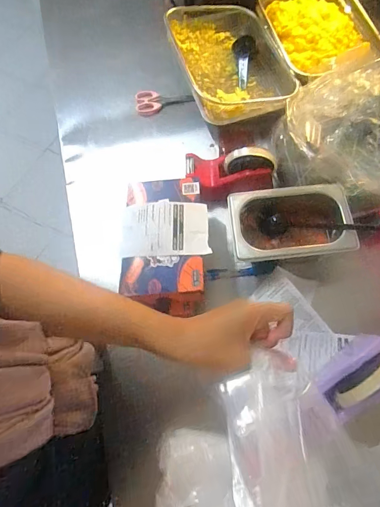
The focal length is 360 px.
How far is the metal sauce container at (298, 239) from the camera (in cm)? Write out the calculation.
Edge pixels: (230, 231), (353, 216)
Actual size ~ 19.1 cm
Size in the image = sqrt((353 - 230)**2 + (231 - 216)**2) = 124 px
Distance from the camera = focal length * actual size / size in the image = 360 * 19.1 / 124 = 55.5 cm
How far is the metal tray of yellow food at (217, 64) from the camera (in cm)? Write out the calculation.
Edge pixels: (211, 5), (257, 118)
Actual size ~ 24.9 cm
Size in the image = sqrt((257 - 211)**2 + (118 - 5)**2) = 122 px
Distance from the camera = focal length * actual size / size in the image = 360 * 24.9 / 122 = 73.5 cm
